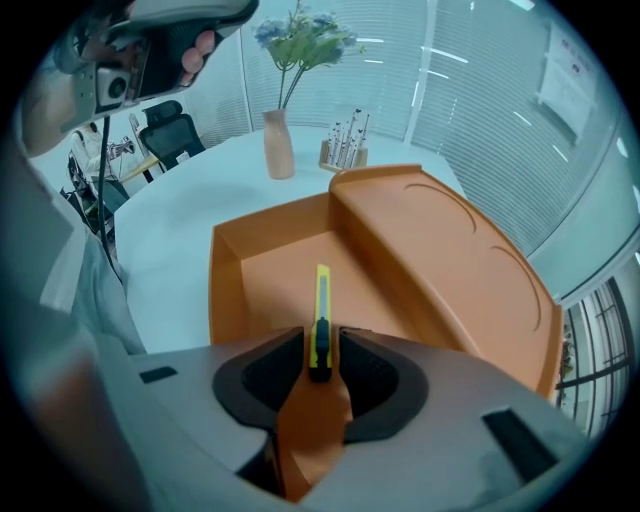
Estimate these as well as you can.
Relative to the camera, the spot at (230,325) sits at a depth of 4in.
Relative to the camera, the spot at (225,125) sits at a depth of 40in.
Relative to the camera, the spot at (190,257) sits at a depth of 7in.
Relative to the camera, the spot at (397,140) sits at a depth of 24in.
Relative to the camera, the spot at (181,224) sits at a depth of 9in.
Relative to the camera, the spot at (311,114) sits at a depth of 28in.
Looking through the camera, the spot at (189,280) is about 6in away.
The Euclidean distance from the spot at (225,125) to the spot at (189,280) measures 66in.
